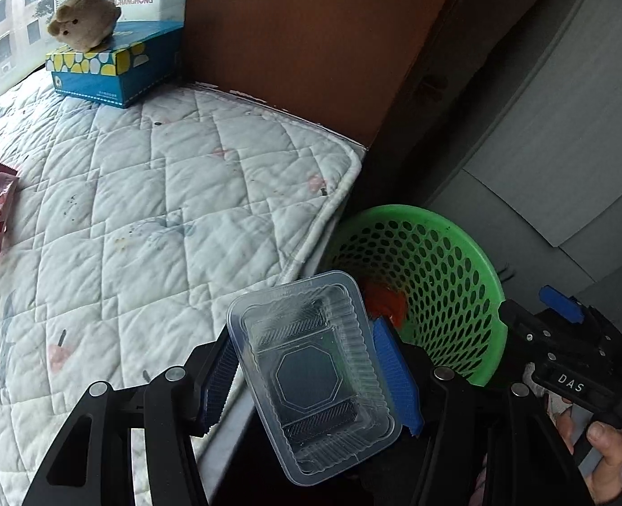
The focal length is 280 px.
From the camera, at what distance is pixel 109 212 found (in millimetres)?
206

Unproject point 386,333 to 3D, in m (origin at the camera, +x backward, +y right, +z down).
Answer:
(-0.102, 0.029, 0.031)

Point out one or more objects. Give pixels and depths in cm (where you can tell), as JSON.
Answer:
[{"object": "quilted mattress", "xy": [151, 197], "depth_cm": 22.3}, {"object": "brown panel", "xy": [299, 26], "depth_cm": 22.8}, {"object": "plush toy", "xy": [83, 20]}, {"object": "clear rectangular plastic tray", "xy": [313, 373]}, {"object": "blue tissue box", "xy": [115, 71], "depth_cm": 21.3}, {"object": "green basket", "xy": [452, 260], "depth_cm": 39.1}]

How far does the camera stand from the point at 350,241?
1.199ft

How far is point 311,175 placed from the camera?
0.276 m

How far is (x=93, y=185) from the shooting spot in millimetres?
213

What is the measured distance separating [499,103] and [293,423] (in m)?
0.603

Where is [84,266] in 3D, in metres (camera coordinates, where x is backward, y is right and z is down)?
(-0.177, -0.193, 0.012)

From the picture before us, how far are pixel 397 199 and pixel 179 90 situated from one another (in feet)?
2.216

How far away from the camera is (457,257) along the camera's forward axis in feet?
1.248

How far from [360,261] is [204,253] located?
282mm

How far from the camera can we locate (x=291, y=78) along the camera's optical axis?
0.947ft

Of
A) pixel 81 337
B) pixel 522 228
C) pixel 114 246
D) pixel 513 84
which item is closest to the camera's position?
pixel 81 337

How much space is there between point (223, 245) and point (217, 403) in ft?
0.519

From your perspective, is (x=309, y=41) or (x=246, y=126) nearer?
(x=309, y=41)

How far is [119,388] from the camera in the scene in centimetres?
14.5

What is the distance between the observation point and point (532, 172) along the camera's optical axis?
427 mm

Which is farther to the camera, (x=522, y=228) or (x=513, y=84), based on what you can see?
(x=522, y=228)
